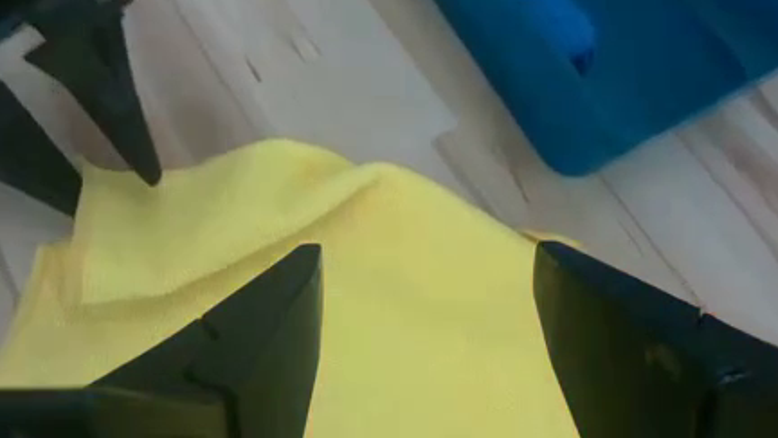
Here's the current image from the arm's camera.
Operator: For the gripper to reach the towel at column 436, row 401, is the correct image-space direction down or up?
Options: up | down
Robot: down
Operator: Which side of the towel at column 436, row 401 are the gripper jaws on in the image, right or left?
Options: right | left
Robot: left
